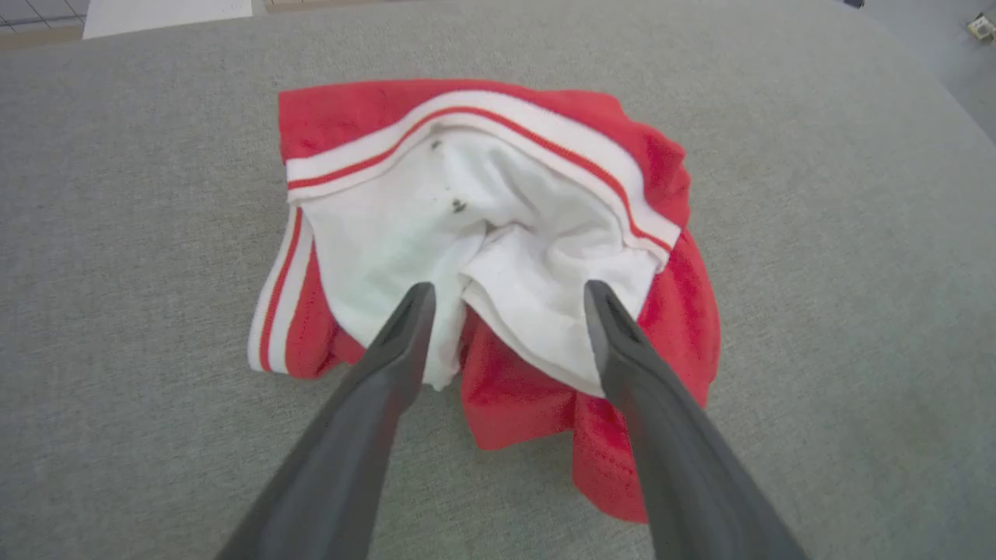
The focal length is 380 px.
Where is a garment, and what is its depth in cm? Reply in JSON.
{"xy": [492, 189], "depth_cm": 11.1}
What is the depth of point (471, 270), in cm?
11.3
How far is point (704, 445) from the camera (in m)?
0.06
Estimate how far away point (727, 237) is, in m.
0.22
